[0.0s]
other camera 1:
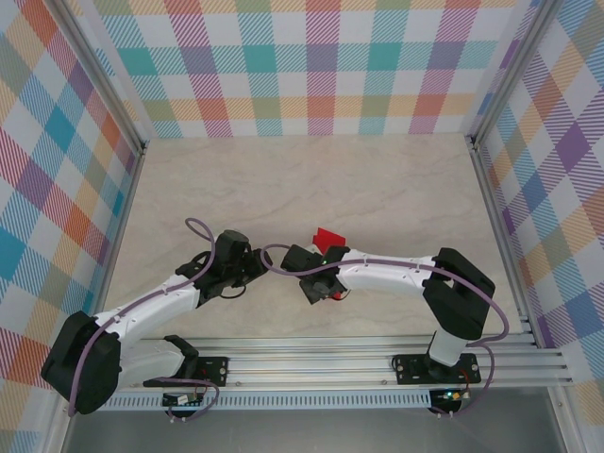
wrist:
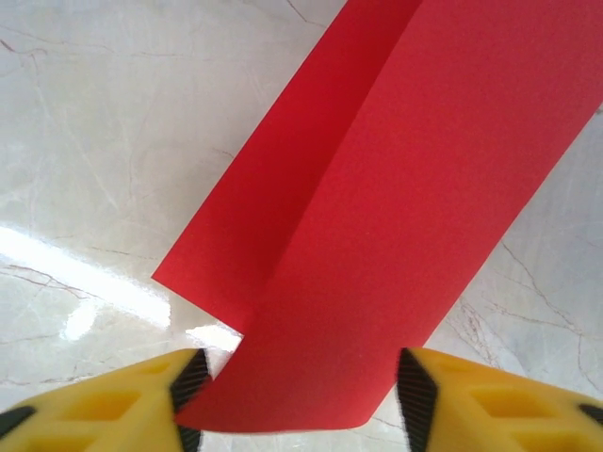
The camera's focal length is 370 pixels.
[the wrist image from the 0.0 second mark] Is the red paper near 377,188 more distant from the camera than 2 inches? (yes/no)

yes

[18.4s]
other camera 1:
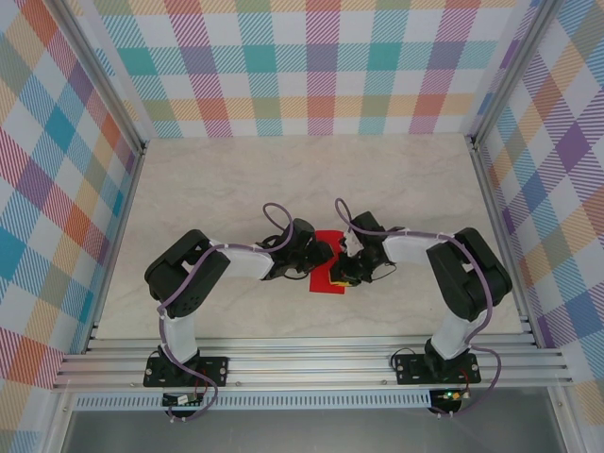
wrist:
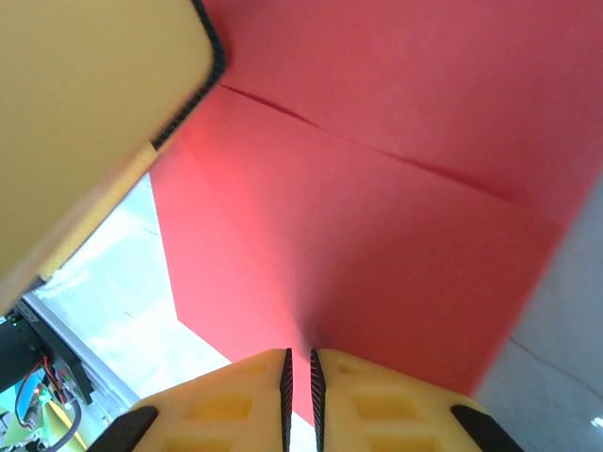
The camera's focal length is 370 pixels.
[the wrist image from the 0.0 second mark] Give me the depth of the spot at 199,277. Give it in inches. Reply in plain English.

It's 5.0 inches away.

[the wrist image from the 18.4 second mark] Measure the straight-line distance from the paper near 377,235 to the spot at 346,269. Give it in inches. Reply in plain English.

0.4 inches

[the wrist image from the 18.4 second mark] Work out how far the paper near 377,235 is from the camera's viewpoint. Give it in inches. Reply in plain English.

Its depth is about 2.5 inches.

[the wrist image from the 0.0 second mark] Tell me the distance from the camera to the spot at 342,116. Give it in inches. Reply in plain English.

The camera is 4.9 inches from the spot at 342,116.

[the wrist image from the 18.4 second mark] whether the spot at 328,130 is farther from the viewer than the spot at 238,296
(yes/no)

no

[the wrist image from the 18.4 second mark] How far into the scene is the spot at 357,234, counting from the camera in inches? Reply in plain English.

That's 2.6 inches.

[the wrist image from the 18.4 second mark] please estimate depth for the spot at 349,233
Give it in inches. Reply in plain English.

I'd estimate 2.7 inches.

